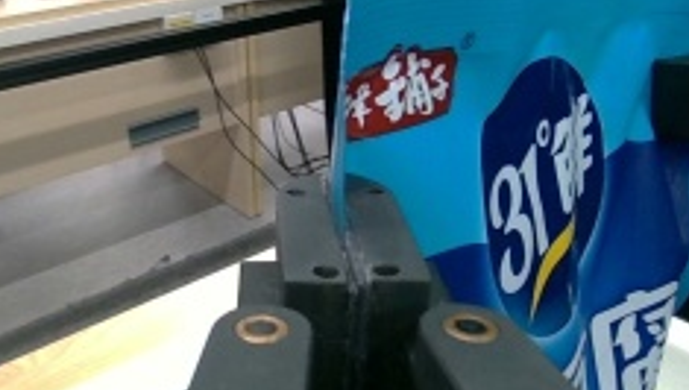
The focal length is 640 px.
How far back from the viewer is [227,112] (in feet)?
5.859

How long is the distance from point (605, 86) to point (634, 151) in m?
0.023

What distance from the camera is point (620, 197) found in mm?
188

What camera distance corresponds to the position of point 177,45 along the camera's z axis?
4.052 feet

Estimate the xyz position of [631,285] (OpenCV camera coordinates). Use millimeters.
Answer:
(80, 26, 192)

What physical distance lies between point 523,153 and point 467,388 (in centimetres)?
10.6

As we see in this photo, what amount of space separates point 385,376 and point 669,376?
1.579ft

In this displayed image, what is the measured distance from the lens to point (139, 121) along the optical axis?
1612mm

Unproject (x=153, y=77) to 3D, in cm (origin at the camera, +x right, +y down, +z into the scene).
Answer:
(-49.4, -30.4, 159.6)

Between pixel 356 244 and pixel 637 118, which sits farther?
pixel 637 118

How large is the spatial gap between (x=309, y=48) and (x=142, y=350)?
1.424 meters

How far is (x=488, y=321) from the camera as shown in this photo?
0.076 m

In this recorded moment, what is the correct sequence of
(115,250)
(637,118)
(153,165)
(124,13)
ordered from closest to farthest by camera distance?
1. (637,118)
2. (124,13)
3. (115,250)
4. (153,165)

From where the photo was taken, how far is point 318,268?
0.281 feet

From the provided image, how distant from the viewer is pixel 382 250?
0.290 ft

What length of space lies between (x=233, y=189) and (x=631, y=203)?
1866 millimetres

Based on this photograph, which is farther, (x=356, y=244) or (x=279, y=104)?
(x=279, y=104)

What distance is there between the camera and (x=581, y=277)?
0.187m

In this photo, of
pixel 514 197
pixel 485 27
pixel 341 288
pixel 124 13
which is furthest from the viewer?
pixel 124 13

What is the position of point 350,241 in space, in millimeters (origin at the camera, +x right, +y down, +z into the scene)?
(1, 7, 93)

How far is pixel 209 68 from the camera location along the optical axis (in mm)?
1685

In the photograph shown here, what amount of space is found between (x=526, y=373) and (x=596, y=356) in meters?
0.140
